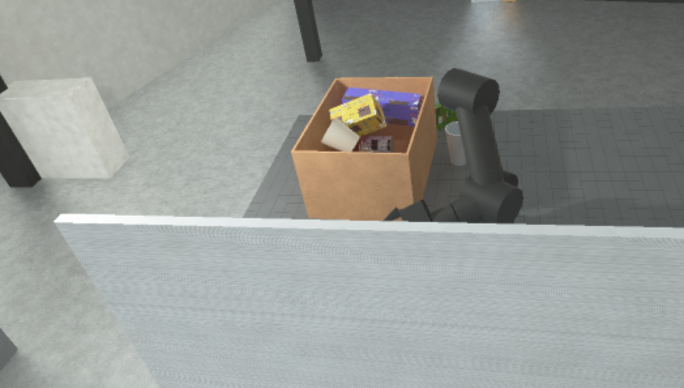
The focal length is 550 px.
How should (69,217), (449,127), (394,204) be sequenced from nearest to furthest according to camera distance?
(69,217), (394,204), (449,127)

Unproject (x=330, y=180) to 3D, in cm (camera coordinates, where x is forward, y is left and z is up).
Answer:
(141.0, 2.7, 3.4)

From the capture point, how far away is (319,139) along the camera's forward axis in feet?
5.095

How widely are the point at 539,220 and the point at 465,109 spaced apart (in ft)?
1.523

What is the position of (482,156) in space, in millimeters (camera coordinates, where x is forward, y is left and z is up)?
(1031, -268, 73)

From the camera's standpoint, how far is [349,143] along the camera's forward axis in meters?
1.439

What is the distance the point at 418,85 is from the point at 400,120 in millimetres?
128

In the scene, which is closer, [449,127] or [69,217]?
[69,217]

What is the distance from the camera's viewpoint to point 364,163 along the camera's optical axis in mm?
1344

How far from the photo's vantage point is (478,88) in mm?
1019

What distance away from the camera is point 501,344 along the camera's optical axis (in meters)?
0.877

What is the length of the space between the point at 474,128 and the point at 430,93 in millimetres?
534

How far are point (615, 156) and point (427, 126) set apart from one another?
536mm

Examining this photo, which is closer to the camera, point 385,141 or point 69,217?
point 69,217

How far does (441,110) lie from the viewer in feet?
5.660

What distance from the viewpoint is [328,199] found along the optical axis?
1.452 metres

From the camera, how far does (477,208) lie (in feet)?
3.379
